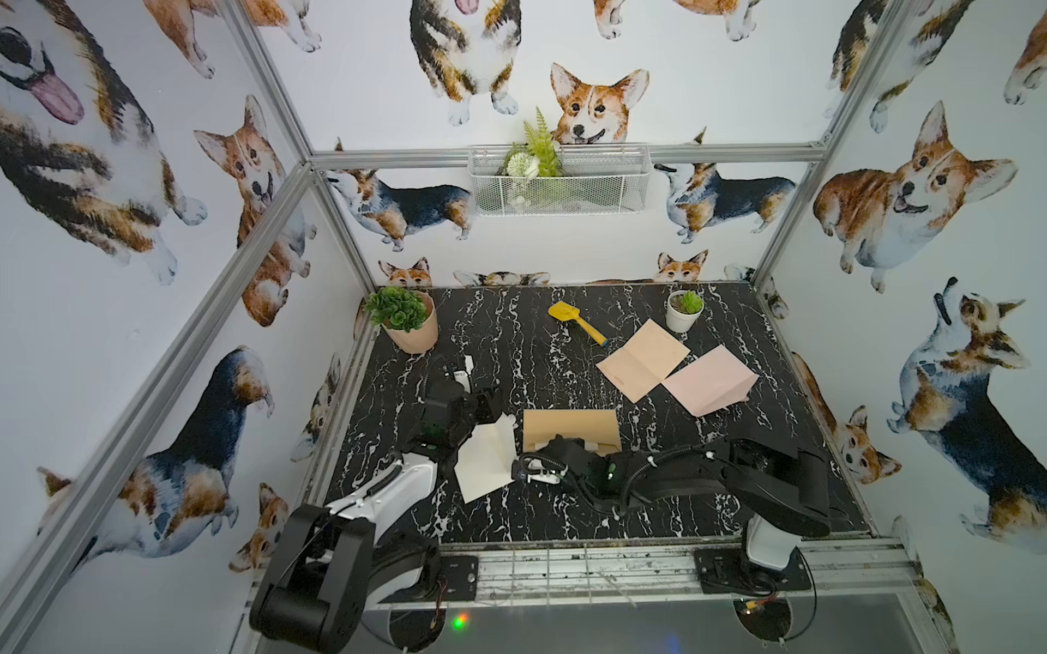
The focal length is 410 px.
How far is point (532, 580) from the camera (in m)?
0.761
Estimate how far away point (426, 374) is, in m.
1.047
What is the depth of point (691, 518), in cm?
82.2
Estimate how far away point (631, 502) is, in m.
0.636
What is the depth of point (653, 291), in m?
1.244
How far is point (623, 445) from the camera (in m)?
0.918
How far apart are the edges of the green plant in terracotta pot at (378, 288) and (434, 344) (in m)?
0.189
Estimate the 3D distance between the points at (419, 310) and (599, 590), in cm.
70.6
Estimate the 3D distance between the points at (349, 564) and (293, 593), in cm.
6.2
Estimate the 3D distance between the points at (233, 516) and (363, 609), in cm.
42.2
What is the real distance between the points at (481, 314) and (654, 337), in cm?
49.1
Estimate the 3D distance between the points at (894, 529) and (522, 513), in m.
0.744
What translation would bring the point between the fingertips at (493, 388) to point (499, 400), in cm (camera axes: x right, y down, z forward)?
1.9, 1.7, -4.6
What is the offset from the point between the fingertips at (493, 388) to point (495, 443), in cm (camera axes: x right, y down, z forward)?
-0.2, 13.2, 4.3
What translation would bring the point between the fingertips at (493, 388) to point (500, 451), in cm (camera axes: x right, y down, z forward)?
1.3, 14.1, 1.1
